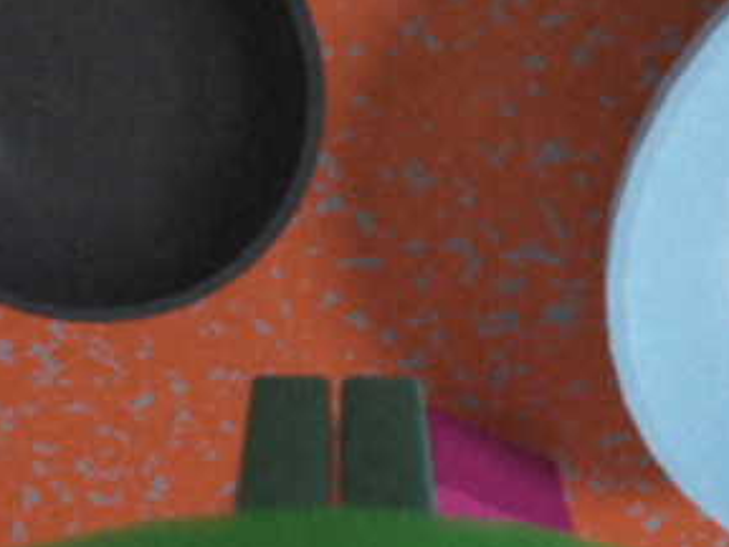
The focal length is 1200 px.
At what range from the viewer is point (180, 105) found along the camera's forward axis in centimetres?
22.8

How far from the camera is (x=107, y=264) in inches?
8.98

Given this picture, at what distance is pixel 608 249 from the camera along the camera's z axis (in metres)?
0.200

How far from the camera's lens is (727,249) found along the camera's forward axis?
23.9cm

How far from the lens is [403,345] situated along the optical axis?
0.253m

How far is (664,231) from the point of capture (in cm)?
22.6
